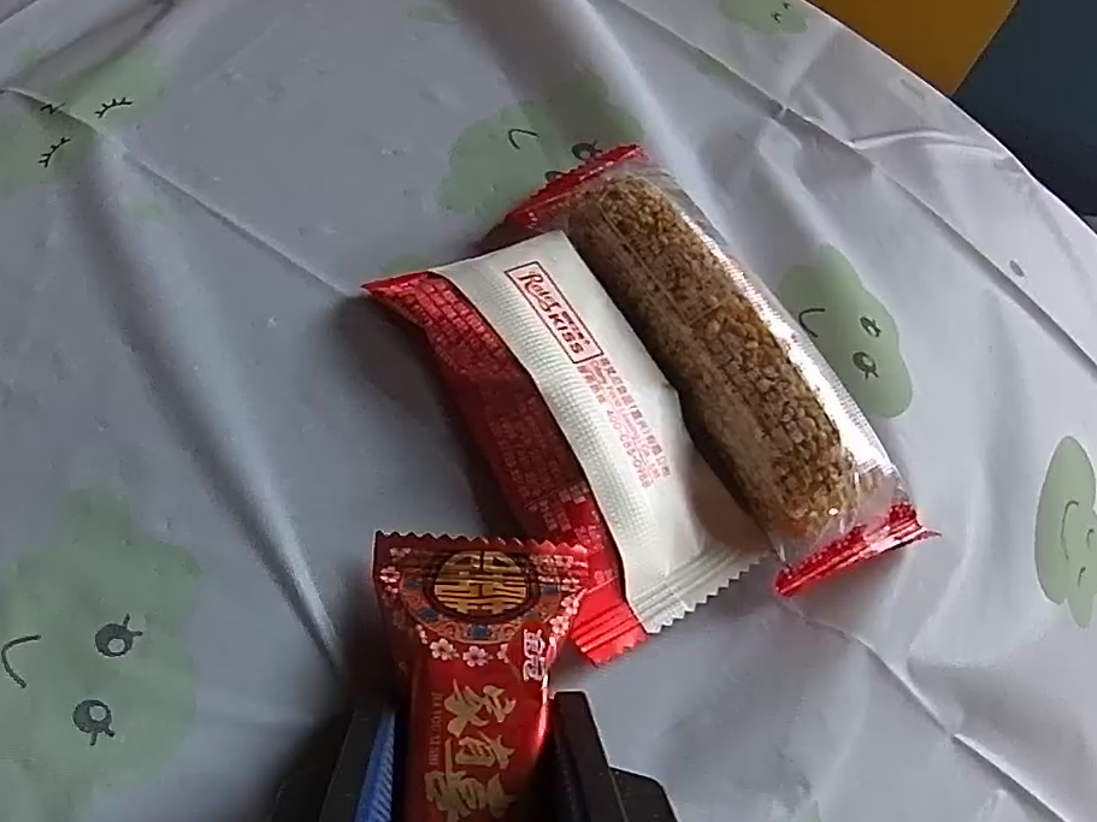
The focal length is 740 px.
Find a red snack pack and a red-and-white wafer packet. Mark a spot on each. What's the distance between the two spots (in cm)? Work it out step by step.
Red snack pack: at (476, 611), depth ≈ 11.6 cm
Red-and-white wafer packet: at (570, 411), depth ≈ 13.4 cm
Difference across the image ≈ 3.8 cm
Depth difference = 13.4 - 11.6 = 1.8 cm
Total distance = √(difference across the image² + depth difference²) = √(3.8² + 1.8²) = 4.2 cm
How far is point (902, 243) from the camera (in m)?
0.195
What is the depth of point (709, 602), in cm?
14.0
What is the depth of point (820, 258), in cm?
18.3
